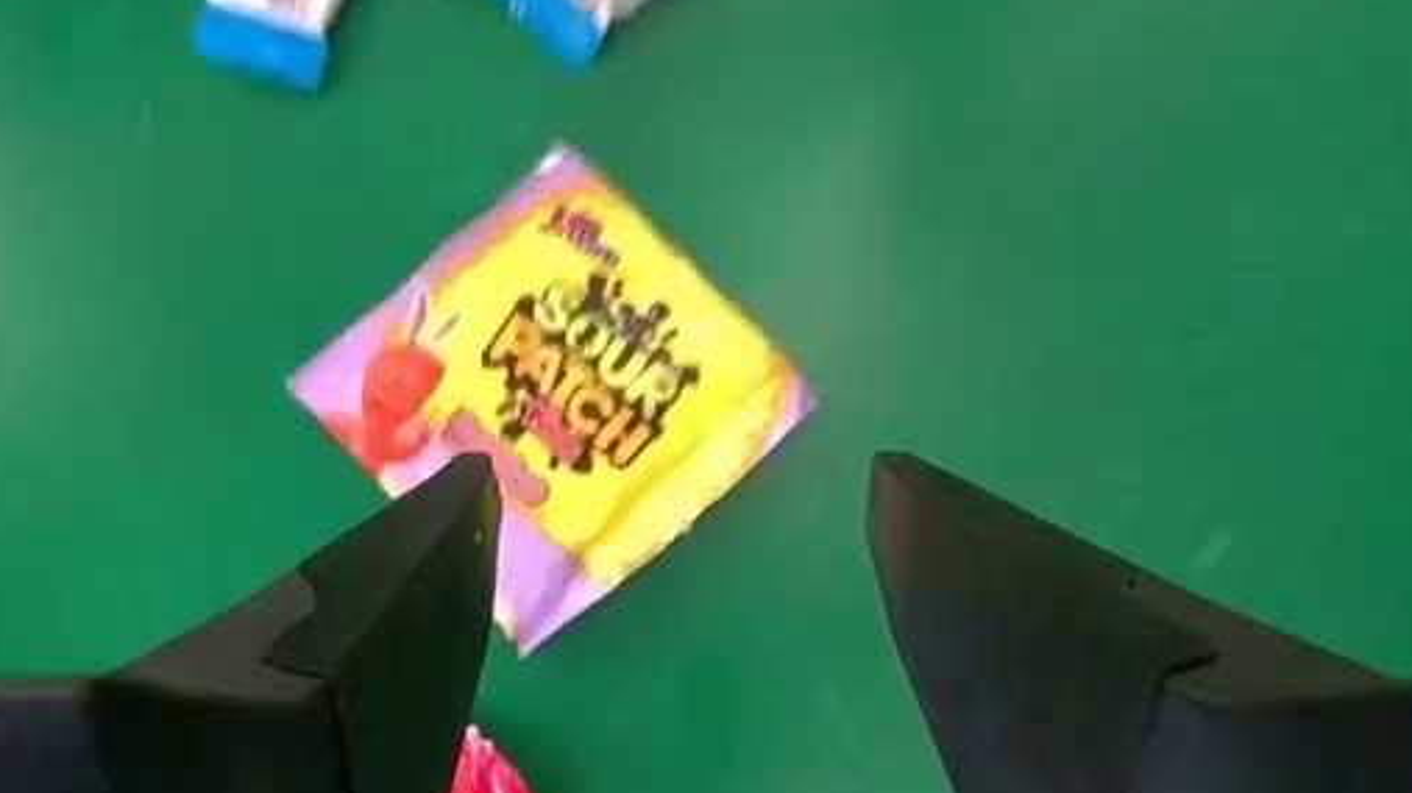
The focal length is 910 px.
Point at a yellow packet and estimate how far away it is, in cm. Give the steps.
Pixel: (550, 388)
Edges: (435, 254), (680, 535)
Span in pixels = √((680 − 435)² + (535 − 254)²) = 373 px
Actual span ≈ 7.8 cm
Depth = focal length × actual span / span in pixels = 910 × 7.8 / 373 = 19.0 cm
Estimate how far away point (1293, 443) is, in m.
0.182
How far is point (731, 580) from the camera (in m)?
0.181
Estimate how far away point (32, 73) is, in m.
0.213
